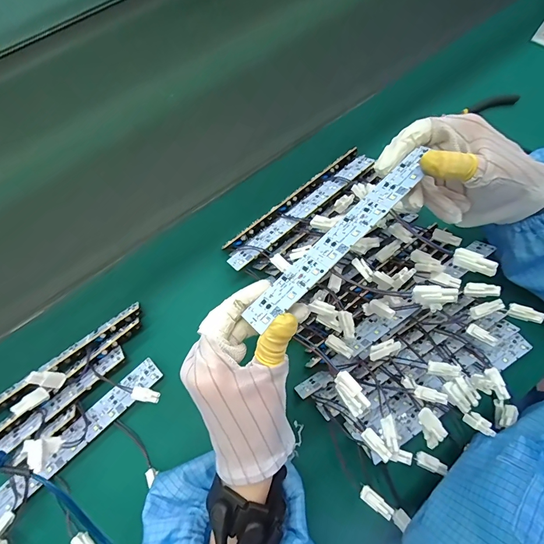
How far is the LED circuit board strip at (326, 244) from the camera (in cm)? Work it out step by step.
Opposite edges: (245, 321), (426, 150)
True size ≈ 17.9 cm
Size in the image = √((426 - 245)² + (321 - 150)²) = 249 px
Focal length ≈ 350 px
Distance = focal length · true size / size in the image = 350 · 17.9 / 249 = 25.2 cm
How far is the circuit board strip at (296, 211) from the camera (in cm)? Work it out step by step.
Opposite edges: (230, 266), (368, 157)
True size ≈ 18.6 cm
Size in the image = √((368 - 230)² + (266 - 157)²) = 176 px
Distance = focal length · true size / size in the image = 350 · 18.6 / 176 = 37.0 cm
